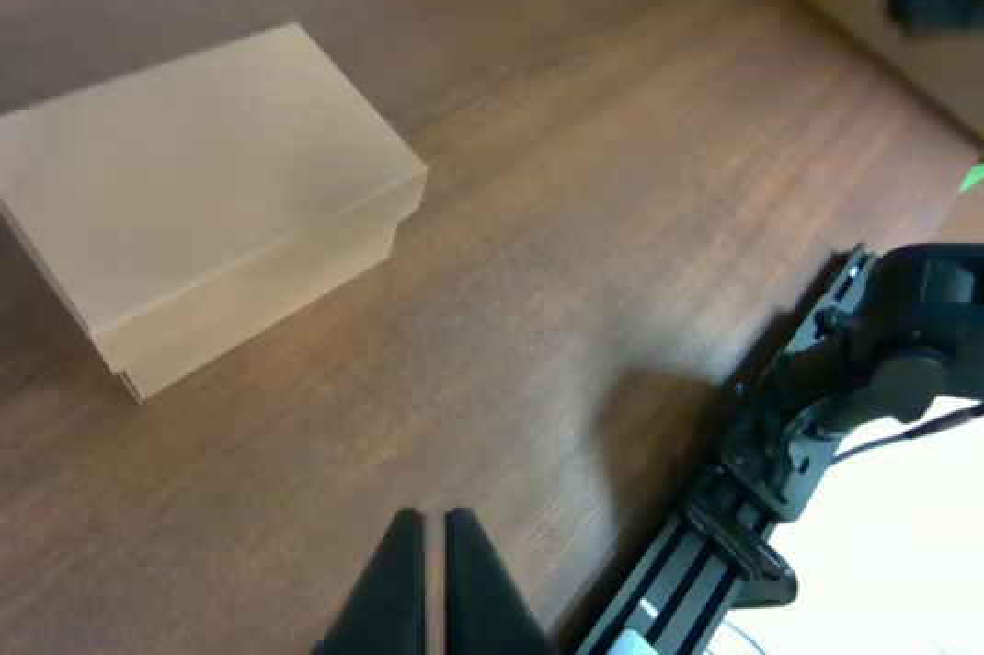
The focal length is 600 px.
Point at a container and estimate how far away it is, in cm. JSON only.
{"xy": [184, 186], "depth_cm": 30.2}
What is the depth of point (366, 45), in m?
0.527
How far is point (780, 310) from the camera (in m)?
0.514
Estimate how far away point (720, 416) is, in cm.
45.0
